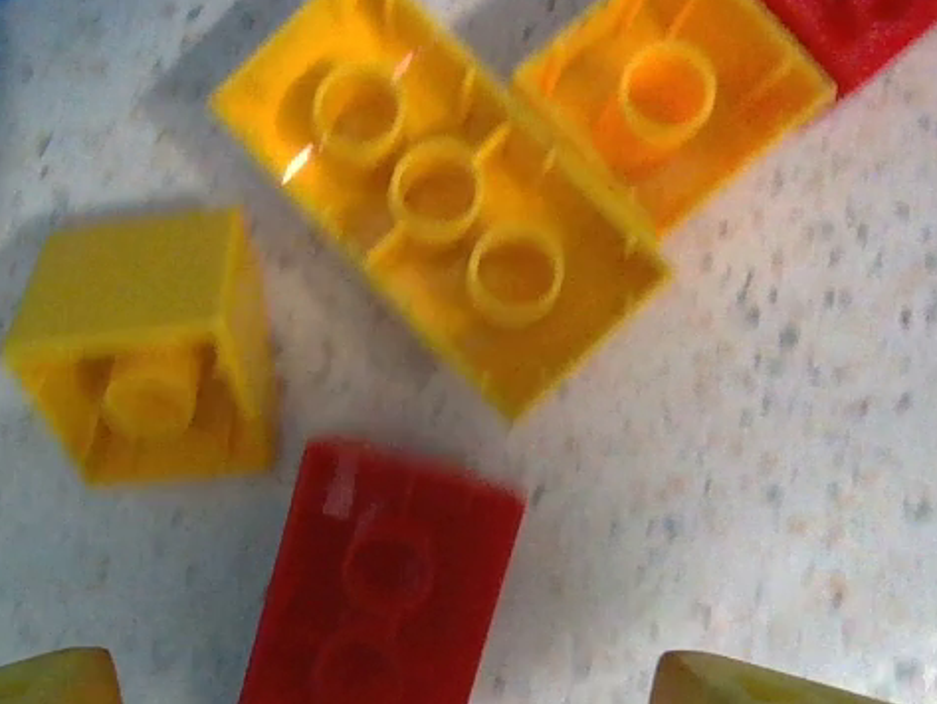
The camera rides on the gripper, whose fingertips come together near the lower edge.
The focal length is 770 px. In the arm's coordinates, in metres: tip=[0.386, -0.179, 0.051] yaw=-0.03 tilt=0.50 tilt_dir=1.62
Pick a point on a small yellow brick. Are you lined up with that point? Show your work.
Small yellow brick: at (143, 342)
Spot straight below the gripper: (386, 653)
Offset right in the picture ≈ -0.032 m
Offset up in the picture ≈ 0.043 m
Picture right, in the arm's axes = (cos(yaw), sin(yaw)) = (cos(-0.03), sin(-0.03)) = (1.000, -0.030)
Picture up, in the arm's axes = (-sin(yaw), cos(yaw)) = (0.030, 1.000)
Move = offset right × picture right + offset up × picture up = -0.032 × (1.000, -0.030) + 0.043 × (0.030, 1.000) = (-0.031, 0.044) m
New position = tip + move = (0.386, -0.179) + (-0.031, 0.044) = (0.355, -0.135) m
Length of the move = √((-0.031)² + 0.044²) = 0.054 m
Lined up (within 0.02 m)? 0.054 ≥ 0.02, so no
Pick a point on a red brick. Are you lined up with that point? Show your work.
Red brick: at (367, 669)
Spot straight below the gripper: (386, 653)
Offset right in the picture ≈ -0.003 m
Offset up in the picture ≈ -0.003 m
Picture right, in the arm's axes = (cos(yaw), sin(yaw)) = (cos(-0.03), sin(-0.03)) = (1.000, -0.030)
Picture up, in the arm's axes = (-sin(yaw), cos(yaw)) = (0.030, 1.000)
Move = offset right × picture right + offset up × picture up = -0.003 × (1.000, -0.030) + (-0.003) × (0.030, 1.000) = (-0.003, -0.003) m
New position = tip + move = (0.386, -0.179) + (-0.003, -0.003) = (0.383, -0.182) m
Length of the move = √((-0.003)² + (-0.003)²) = 0.004 m
Lined up (within 0.02 m)? 0.004 < 0.02, so yes
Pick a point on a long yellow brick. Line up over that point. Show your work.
Long yellow brick: at (440, 193)
Spot straight below the gripper: (386, 653)
Offset right in the picture ≈ 0.008 m
Offset up in the picture ≈ 0.065 m
Picture right, in the arm's axes = (cos(yaw), sin(yaw)) = (cos(-0.03), sin(-0.03)) = (1.000, -0.030)
Picture up, in the arm's axes = (-sin(yaw), cos(yaw)) = (0.030, 1.000)
Move = offset right × picture right + offset up × picture up = 0.008 × (1.000, -0.030) + 0.065 × (0.030, 1.000) = (0.010, 0.065) m
New position = tip + move = (0.386, -0.179) + (0.010, 0.065) = (0.396, -0.114) m
Length of the move = √(0.010² + 0.065²) = 0.066 m
Lined up already (within 0.02 m)? 0.066 ≥ 0.02, so no
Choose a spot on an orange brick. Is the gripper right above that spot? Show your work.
Orange brick: at (668, 84)
Spot straight below the gripper: (386, 653)
Offset right in the picture ≈ 0.040 m
Offset up in the picture ≈ 0.080 m
Picture right, in the arm's axes = (cos(yaw), sin(yaw)) = (cos(-0.03), sin(-0.03)) = (1.000, -0.030)
Picture up, in the arm's axes = (-sin(yaw), cos(yaw)) = (0.030, 1.000)
Move = offset right × picture right + offset up × picture up = 0.040 × (1.000, -0.030) + 0.080 × (0.030, 1.000) = (0.042, 0.079) m
New position = tip + move = (0.386, -0.179) + (0.042, 0.079) = (0.428, -0.100) m
Length of the move = √(0.042² + 0.079²) = 0.089 m
Lined up (within 0.02 m)? 0.089 ≥ 0.02, so no
